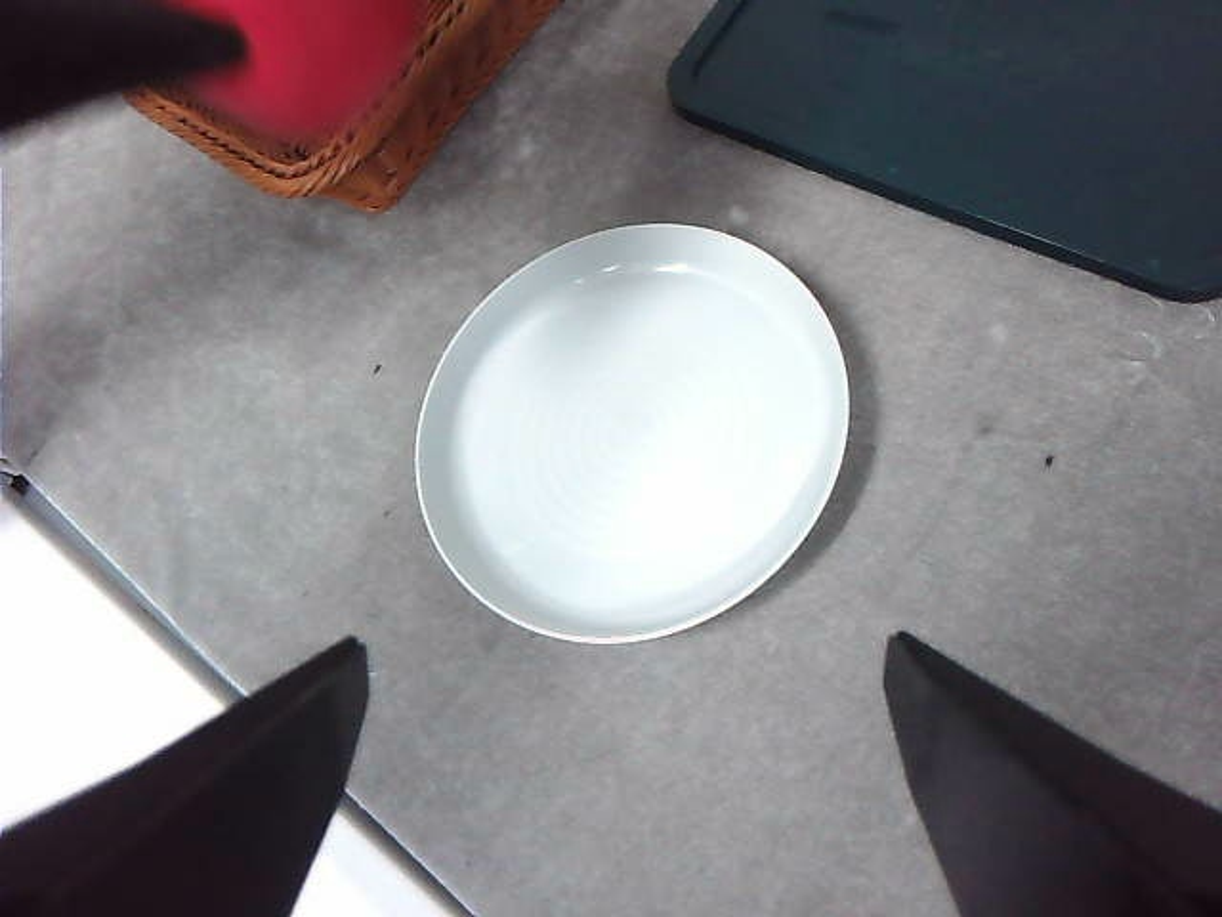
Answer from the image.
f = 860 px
Would the plate go between two walls 35 cm apart? Write 1 for yes and 0 for no.
1
Need the closer of the red tomato and the tray to the camera.
The red tomato.
